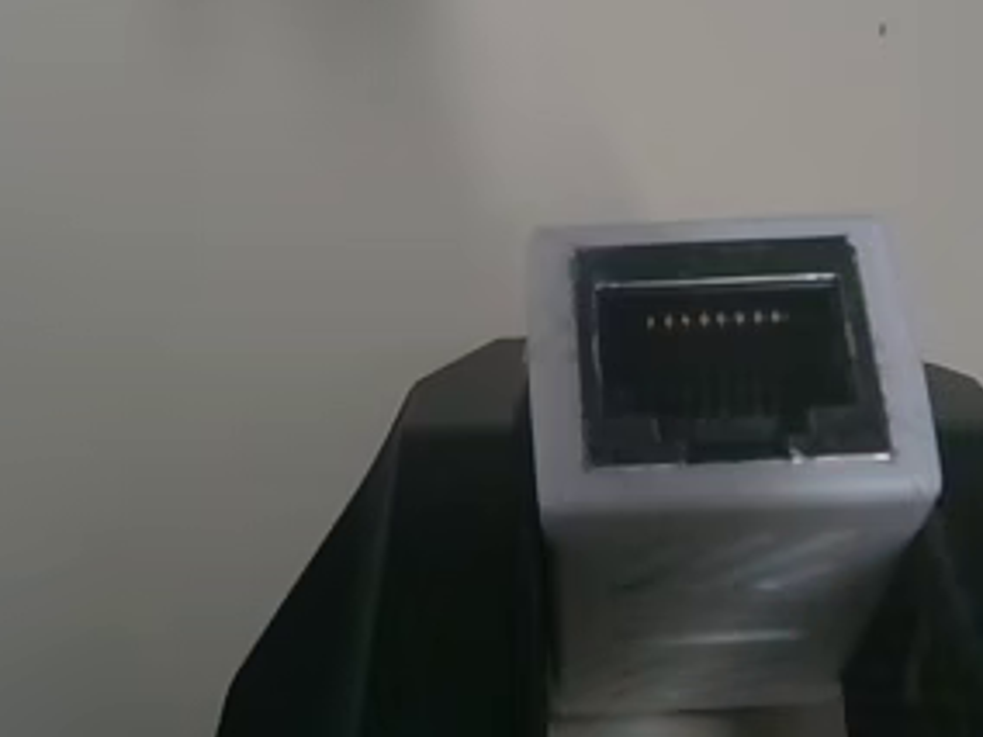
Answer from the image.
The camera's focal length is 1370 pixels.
Input: need width of the white coupler
Give it in cm. Answer in JSON.
Output: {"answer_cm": 2}
